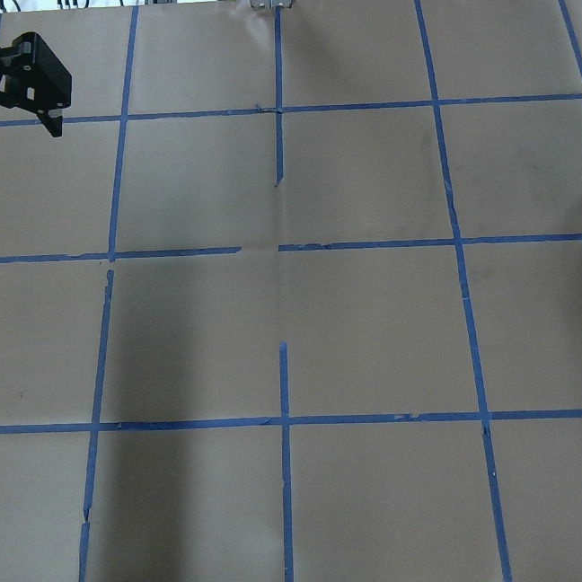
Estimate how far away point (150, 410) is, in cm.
79.9
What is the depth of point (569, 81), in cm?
97.7
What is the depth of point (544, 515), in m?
0.724
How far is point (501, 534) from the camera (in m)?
0.720
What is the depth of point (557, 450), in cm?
75.2
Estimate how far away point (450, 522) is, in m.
0.725
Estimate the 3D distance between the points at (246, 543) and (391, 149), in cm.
57.8
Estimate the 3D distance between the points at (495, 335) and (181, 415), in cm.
41.8
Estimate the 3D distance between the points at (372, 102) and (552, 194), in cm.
29.9
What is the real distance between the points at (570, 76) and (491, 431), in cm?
57.6
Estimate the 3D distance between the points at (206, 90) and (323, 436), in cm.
56.3
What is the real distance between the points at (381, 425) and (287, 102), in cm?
51.0
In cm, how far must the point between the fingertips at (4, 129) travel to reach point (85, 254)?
37.5
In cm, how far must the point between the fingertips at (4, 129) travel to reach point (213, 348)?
39.9
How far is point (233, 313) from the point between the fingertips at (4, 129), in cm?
40.0
